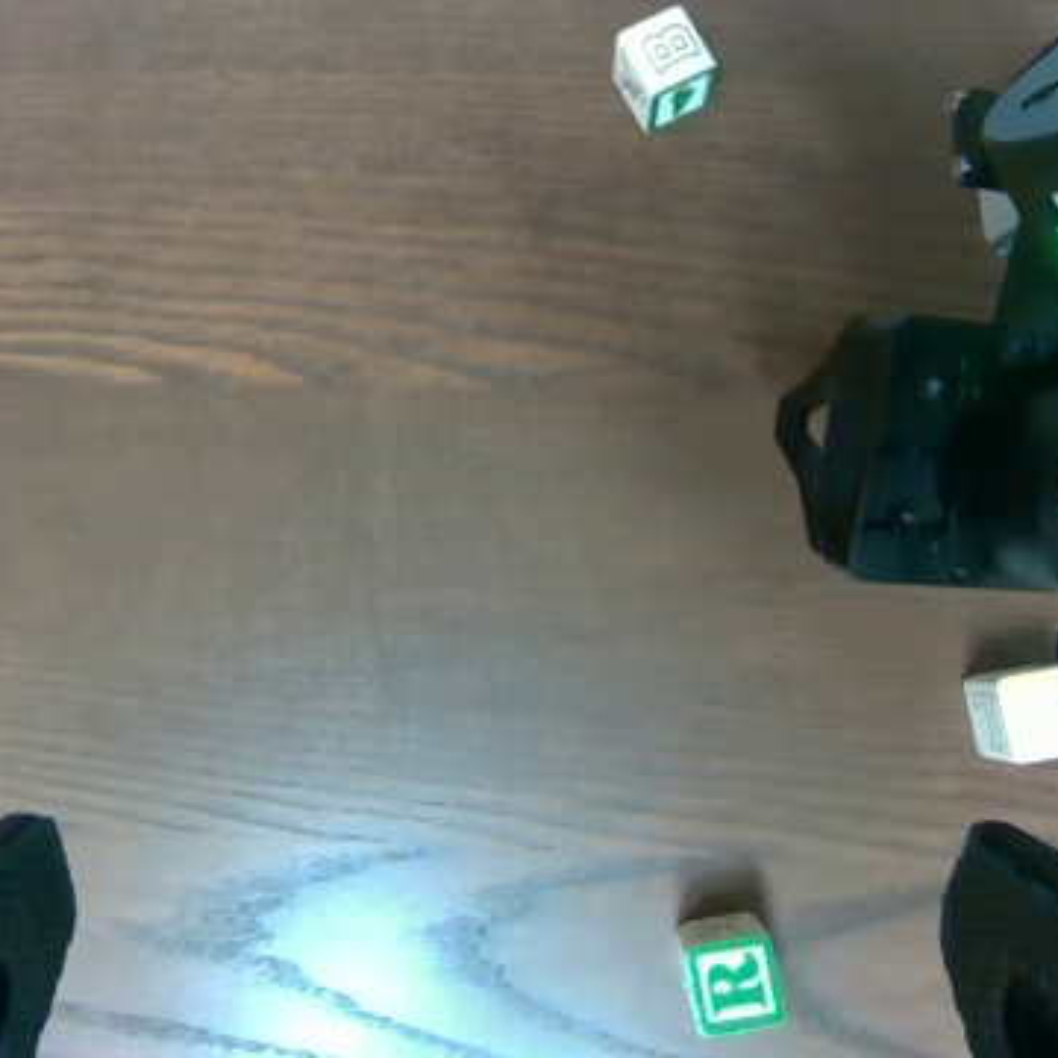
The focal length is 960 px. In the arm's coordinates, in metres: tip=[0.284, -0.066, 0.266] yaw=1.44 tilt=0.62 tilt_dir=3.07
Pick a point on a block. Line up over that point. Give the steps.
Block: at (736, 983)
Spot straight below the gripper: (524, 736)
Offset right in the image ≈ 0.071 m
Offset up in the image ≈ -0.078 m
Image right, in the arm's axes = (cos(yaw), sin(yaw)) = (cos(1.44), sin(1.44)) = (0.130, 0.991)
Image up, in the arm's axes = (-sin(yaw), cos(yaw)) = (-0.991, 0.130)
Move = offset right × image right + offset up × image up = 0.071 × (0.130, 0.991) + (-0.078) × (-0.991, 0.130) = (0.087, 0.060) m
Target = tip + move = (0.284, -0.066) + (0.087, 0.060) = (0.371, -0.006) m
Distance to move = √(0.087² + 0.060²) = 0.106 m
Lined up already (within 0.02 m)? 0.106 ≥ 0.02, so no
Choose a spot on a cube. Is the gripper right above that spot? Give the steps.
Cube: at (662, 60)
Spot straight below the gripper: (524, 736)
Offset right in the image ≈ 0.054 m
Offset up in the image ≈ 0.260 m
Image right, in the arm's axes = (cos(yaw), sin(yaw)) = (cos(1.44), sin(1.44)) = (0.130, 0.991)
Image up, in the arm's axes = (-sin(yaw), cos(yaw)) = (-0.991, 0.130)
Move = offset right × image right + offset up × image up = 0.054 × (0.130, 0.991) + 0.260 × (-0.991, 0.130) = (-0.251, 0.087) m
Target = tip + move = (0.284, -0.066) + (-0.251, 0.087) = (0.033, 0.021) m
Distance to move = √((-0.251)² + 0.087²) = 0.266 m
Lined up (within 0.02 m)? 0.266 ≥ 0.02, so no
